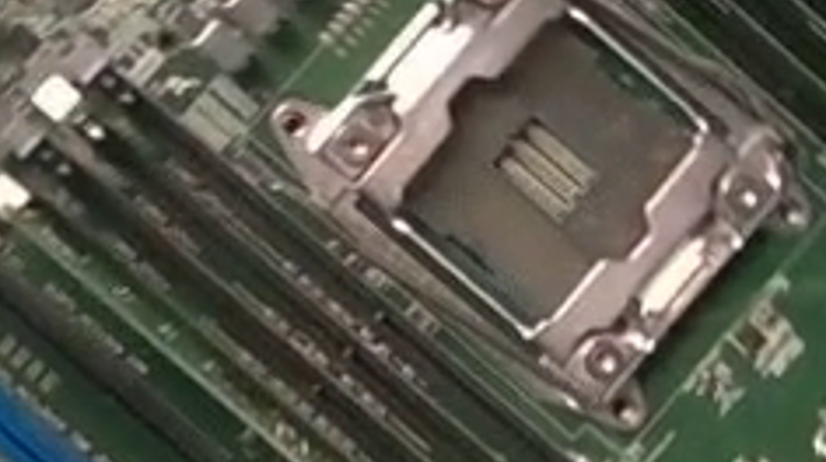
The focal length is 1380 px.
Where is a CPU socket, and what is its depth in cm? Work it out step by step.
Location: (568, 190)
Edges: (392, 44), (705, 287)
Size in the image = √((705 − 392)² + (287 − 44)²) = 396 px
Real size ≈ 8.5 cm
Depth = focal length × real size / size in the image = 1380 × 8.5 / 396 = 29.6 cm
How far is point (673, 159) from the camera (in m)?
0.300
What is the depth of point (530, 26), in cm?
29.4
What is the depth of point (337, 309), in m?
0.300
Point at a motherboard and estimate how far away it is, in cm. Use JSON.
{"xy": [376, 155], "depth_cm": 29.4}
